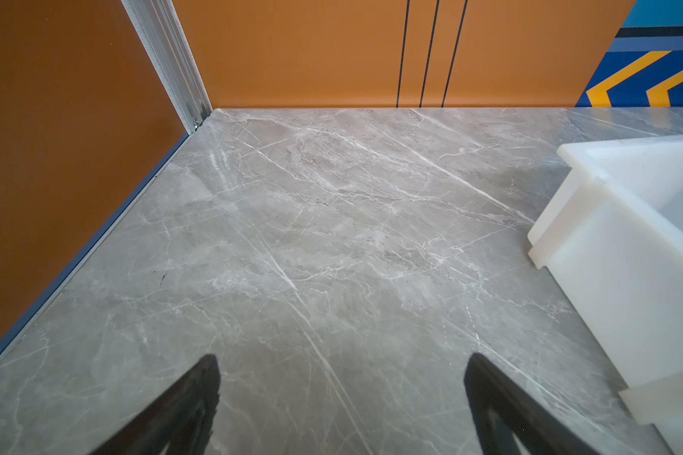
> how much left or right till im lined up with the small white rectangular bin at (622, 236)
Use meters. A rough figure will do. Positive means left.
-0.15
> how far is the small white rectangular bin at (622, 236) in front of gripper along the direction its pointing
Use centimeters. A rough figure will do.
6
